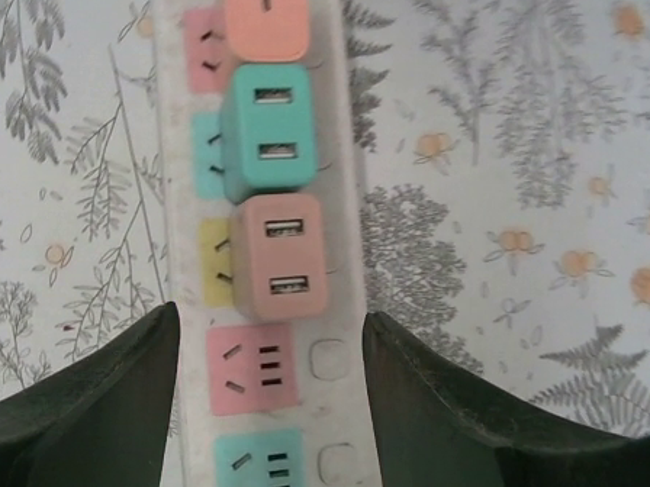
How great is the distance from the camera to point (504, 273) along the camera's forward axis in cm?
28.5

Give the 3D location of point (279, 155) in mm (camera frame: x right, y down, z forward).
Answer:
(-15, -28, 182)

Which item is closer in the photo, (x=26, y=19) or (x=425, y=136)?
(x=26, y=19)

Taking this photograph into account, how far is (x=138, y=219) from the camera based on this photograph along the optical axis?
24.0cm

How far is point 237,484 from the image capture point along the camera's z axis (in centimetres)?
21.5

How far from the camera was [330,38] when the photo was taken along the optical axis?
23.6cm

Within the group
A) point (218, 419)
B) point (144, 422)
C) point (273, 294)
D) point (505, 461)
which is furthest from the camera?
point (218, 419)

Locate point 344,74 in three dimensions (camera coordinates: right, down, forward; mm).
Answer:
(8, -70, 237)

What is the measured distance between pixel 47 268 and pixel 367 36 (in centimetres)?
18.0

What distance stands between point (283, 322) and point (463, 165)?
0.123 metres

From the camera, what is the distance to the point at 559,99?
0.299m

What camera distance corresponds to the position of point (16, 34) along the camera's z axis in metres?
0.232

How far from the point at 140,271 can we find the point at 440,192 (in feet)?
0.474

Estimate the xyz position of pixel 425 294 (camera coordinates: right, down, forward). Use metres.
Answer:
(0.047, 0.024, 0.273)

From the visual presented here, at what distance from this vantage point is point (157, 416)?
11.8cm

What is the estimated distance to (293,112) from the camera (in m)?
0.183

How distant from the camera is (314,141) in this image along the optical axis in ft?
0.604

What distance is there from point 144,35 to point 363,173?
0.381 ft

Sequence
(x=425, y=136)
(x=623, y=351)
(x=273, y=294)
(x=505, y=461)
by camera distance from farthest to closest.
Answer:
1. (x=623, y=351)
2. (x=425, y=136)
3. (x=273, y=294)
4. (x=505, y=461)

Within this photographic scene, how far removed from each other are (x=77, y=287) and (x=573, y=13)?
0.279 metres

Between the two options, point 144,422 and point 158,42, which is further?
point 158,42

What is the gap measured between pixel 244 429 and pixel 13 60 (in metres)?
0.181

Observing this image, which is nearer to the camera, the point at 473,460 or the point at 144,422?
the point at 473,460
